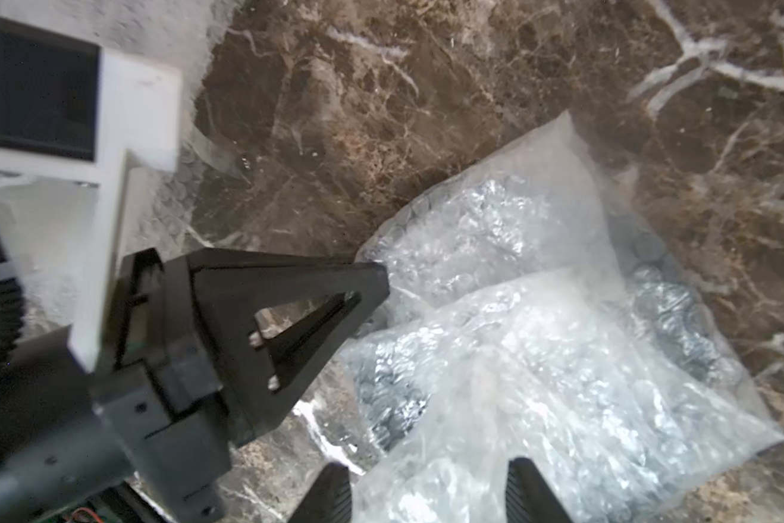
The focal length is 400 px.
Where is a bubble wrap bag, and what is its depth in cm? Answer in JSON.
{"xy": [542, 344], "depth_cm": 16.1}
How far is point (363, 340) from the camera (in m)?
0.195
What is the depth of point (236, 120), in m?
0.236
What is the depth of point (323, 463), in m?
0.244
